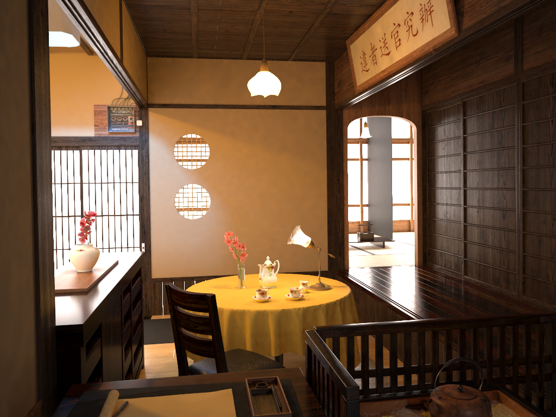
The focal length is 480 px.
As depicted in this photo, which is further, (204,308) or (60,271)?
(60,271)

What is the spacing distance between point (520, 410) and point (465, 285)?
11.6 ft

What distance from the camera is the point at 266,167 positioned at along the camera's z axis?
5.87 meters

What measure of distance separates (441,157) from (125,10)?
3860 millimetres

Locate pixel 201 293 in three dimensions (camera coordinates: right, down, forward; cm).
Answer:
(-40, 52, 254)

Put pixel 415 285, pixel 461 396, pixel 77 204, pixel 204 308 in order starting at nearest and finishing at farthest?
pixel 461 396, pixel 204 308, pixel 415 285, pixel 77 204

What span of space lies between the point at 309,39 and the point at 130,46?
1.86 metres

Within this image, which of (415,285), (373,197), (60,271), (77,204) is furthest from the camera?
(373,197)

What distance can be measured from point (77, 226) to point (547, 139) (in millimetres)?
6356

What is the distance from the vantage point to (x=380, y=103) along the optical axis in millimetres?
6086

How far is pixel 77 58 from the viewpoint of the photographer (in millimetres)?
5494

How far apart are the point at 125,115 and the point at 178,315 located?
3.49 m

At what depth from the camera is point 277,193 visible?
5895 millimetres

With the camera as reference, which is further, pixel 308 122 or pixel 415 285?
pixel 308 122

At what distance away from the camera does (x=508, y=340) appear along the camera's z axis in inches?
129

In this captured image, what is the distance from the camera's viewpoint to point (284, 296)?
356 centimetres

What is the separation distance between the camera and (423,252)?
6.21m

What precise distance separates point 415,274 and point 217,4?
3.70 m

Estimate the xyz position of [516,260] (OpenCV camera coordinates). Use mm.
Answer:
(2185, 604, 4417)

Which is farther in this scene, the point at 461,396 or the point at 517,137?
the point at 517,137

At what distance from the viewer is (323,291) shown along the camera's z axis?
372cm

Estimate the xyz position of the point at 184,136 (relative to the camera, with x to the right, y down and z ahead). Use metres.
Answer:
(-3.21, -1.99, 16.50)

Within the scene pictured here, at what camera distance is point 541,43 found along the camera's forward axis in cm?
401
